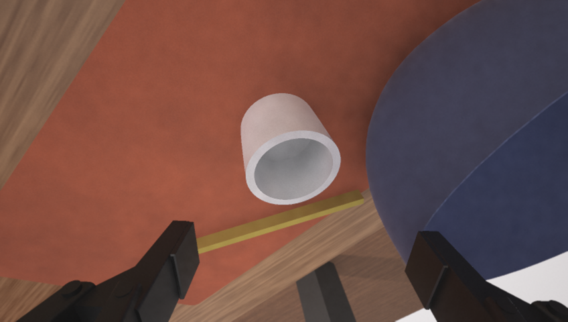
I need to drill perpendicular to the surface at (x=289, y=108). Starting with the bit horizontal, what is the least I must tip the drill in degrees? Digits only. 1
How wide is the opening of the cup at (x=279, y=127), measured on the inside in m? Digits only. 0.047
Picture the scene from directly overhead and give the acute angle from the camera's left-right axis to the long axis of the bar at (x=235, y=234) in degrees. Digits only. 12
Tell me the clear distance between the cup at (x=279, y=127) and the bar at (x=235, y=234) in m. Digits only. 0.068
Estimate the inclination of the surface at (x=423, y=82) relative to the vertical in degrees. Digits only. 13
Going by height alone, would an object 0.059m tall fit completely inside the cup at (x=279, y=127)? no
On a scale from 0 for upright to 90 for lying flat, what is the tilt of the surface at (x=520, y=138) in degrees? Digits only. 29
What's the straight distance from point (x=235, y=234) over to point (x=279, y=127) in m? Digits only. 0.145
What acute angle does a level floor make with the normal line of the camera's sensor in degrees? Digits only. 49
